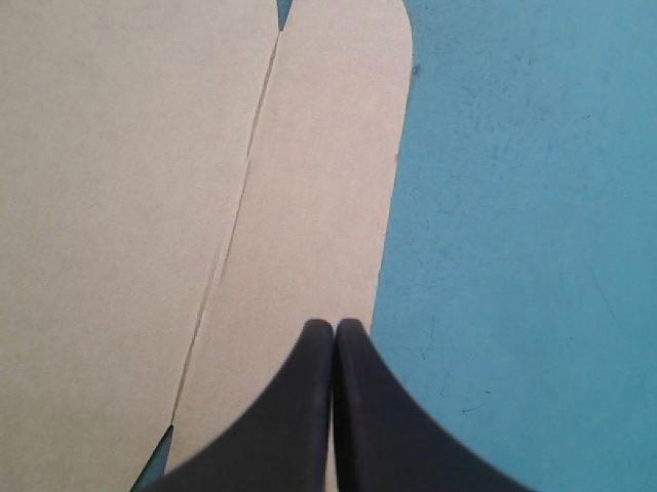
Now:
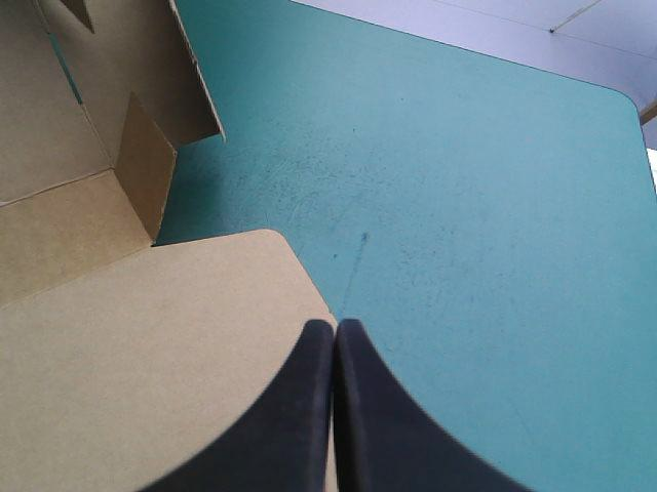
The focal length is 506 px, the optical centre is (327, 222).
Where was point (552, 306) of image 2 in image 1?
[651, 156]
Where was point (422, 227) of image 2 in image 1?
[490, 55]
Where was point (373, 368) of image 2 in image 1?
on the gripper
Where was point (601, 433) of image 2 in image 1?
out of view
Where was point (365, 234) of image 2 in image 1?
[418, 66]
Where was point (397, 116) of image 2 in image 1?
out of view
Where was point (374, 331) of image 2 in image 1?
[426, 189]
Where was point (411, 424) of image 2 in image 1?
on the gripper
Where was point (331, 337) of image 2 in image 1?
on the gripper
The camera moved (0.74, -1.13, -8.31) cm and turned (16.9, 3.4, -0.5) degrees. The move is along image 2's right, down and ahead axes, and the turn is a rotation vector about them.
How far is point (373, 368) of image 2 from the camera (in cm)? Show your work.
Same point in image 1: it moves with the camera, so can't triangulate
Estimated depth ~ 9.4 cm
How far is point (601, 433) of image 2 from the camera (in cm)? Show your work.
Same point in image 1: out of view, so can't triangulate
Estimated depth ~ 40.8 cm
